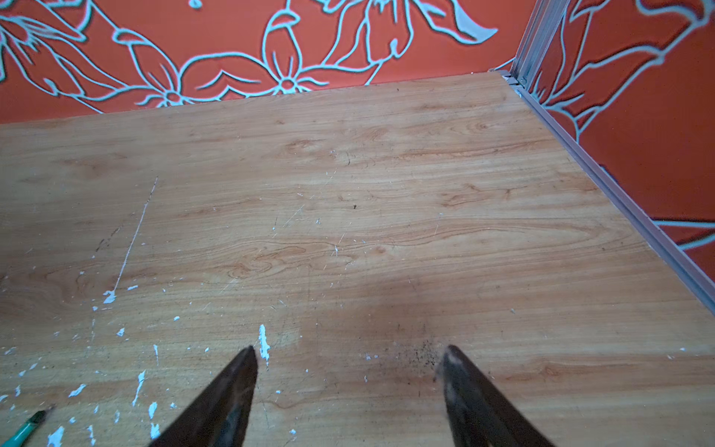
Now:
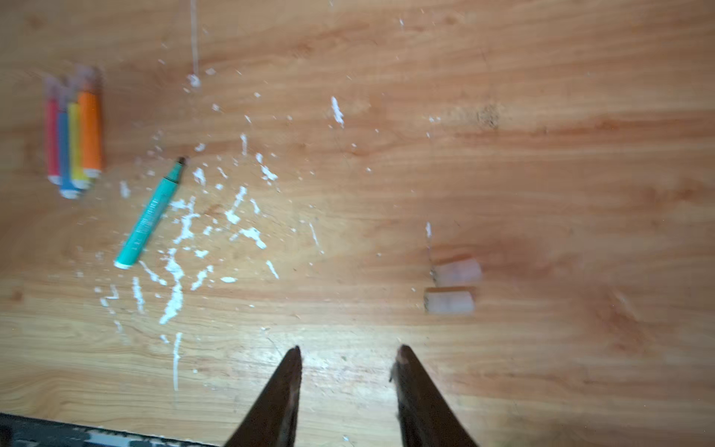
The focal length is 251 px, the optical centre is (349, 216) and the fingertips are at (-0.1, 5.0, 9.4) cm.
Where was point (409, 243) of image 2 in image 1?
out of view
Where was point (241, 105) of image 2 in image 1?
[153, 330]
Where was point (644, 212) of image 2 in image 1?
out of view
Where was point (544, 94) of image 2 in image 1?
[478, 330]
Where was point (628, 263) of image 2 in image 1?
out of view
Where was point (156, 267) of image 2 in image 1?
out of view
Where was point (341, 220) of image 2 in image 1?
out of view
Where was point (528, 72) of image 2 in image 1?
[458, 305]
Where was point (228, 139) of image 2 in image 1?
[121, 378]
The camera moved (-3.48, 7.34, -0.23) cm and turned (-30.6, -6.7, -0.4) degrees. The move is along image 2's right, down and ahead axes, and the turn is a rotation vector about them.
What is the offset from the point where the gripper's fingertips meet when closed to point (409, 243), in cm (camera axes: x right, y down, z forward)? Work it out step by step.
Match in image 1: out of view, so can't triangulate
Depth ≈ 21.9 cm
Right of the camera ≈ 5.3 cm
Down from the camera ≈ 2.2 cm
From the fingertips = (right, down, depth) − fingertips = (5.3, 2.2, 21.9) − (-0.1, 5.0, 9.4) = (5.4, -2.8, 12.5) cm
Is that point where the fingertips would close? no
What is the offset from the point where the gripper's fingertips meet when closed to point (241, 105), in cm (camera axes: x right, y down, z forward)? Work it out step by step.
Match in image 1: (153, 330)
Lens distortion: small, but non-square pixels can throw off triangulation
Depth ≈ 27.0 cm
Right of the camera ≈ -11.6 cm
Down from the camera ≈ -11.1 cm
From the fingertips = (right, down, depth) − fingertips = (-11.6, -11.1, 27.0) − (-0.1, 5.0, 9.4) = (-11.5, -16.1, 17.6) cm
Is that point where the fingertips would close? no
